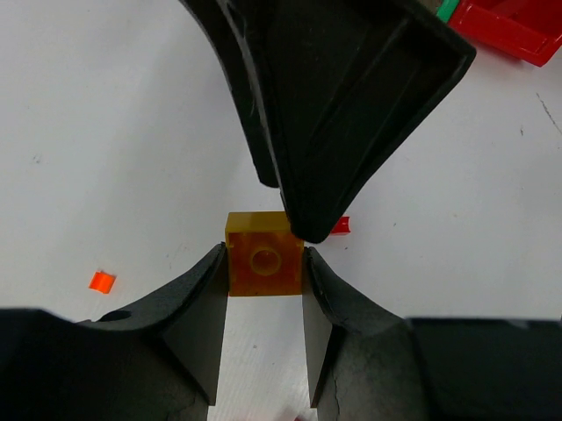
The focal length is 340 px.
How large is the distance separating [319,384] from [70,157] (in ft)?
1.14

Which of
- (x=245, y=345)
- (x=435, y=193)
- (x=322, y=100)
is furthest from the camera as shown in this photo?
(x=435, y=193)

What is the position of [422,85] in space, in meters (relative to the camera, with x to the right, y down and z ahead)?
(0.043, -0.039, 0.104)

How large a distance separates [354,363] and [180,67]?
0.39 m

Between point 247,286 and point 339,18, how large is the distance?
10.1cm

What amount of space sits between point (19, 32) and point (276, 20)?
16.25 inches

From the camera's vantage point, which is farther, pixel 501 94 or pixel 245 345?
pixel 501 94

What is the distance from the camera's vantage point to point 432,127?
384 mm

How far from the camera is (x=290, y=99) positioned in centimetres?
10.2

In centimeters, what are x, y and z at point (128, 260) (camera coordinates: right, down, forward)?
(-14.4, 4.5, 32.5)

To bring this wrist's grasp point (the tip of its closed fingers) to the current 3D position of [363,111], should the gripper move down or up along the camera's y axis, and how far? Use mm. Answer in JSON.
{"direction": "up", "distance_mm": 50}

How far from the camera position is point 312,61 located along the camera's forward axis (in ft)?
0.32

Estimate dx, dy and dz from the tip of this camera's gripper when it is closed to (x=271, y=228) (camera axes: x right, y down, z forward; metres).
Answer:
(0.003, -0.011, -0.013)

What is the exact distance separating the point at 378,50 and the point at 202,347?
0.10m

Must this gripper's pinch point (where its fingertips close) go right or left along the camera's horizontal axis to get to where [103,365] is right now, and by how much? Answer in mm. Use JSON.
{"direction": "left", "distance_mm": 20}

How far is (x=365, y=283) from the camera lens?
34.0cm

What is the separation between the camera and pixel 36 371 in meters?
0.04

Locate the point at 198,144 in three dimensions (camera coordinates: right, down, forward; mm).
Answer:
(-84, -71, 356)

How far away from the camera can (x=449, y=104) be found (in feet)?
1.29

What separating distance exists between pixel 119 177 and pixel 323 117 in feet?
0.96

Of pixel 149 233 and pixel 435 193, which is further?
pixel 435 193

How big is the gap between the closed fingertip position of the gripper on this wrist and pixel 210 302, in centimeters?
4.9

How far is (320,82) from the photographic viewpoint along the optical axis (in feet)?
0.33

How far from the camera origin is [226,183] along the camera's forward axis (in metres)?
0.35

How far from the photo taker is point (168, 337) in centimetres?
6.6

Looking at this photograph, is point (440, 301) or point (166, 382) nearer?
point (166, 382)

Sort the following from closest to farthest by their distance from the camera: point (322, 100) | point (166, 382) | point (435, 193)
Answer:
point (166, 382), point (322, 100), point (435, 193)
